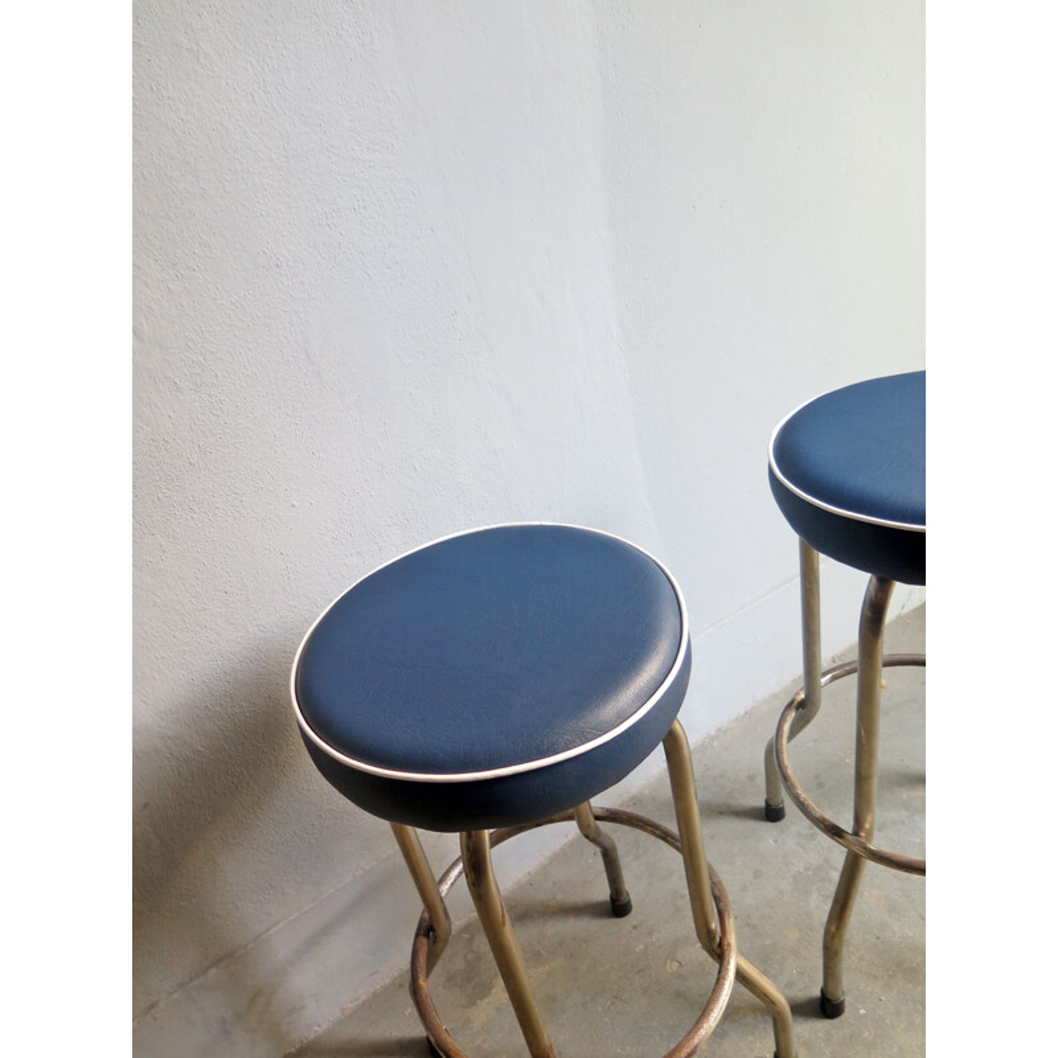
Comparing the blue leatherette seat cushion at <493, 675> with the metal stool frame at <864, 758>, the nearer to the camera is the blue leatherette seat cushion.
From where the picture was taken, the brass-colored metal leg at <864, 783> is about 1.6m away.
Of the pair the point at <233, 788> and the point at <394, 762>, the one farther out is the point at <233, 788>.
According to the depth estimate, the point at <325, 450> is 1.5m from the camera.
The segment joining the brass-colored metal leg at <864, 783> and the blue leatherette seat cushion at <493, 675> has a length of 0.5m.
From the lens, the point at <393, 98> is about 1.5m away.
